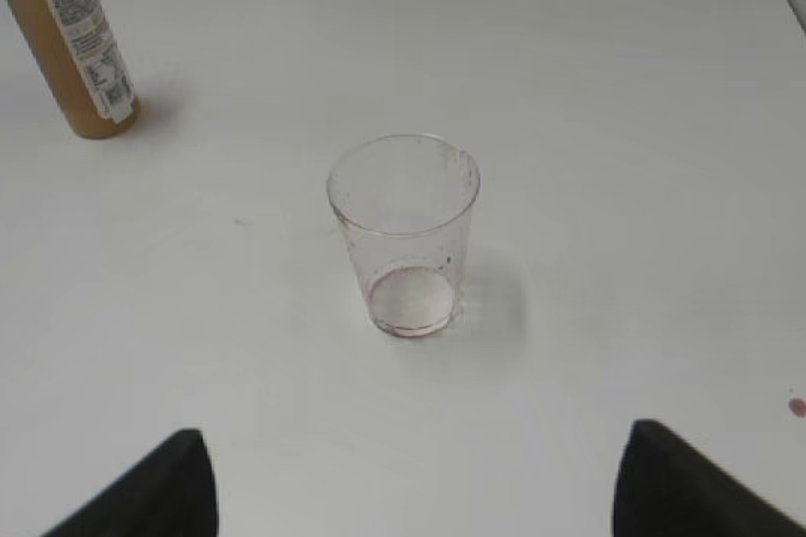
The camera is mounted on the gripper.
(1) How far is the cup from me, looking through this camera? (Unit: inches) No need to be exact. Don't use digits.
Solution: sixteen inches
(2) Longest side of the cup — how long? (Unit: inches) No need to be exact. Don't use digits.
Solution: four inches
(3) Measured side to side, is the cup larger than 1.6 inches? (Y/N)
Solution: Y
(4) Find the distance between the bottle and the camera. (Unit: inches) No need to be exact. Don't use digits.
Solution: eighteen inches
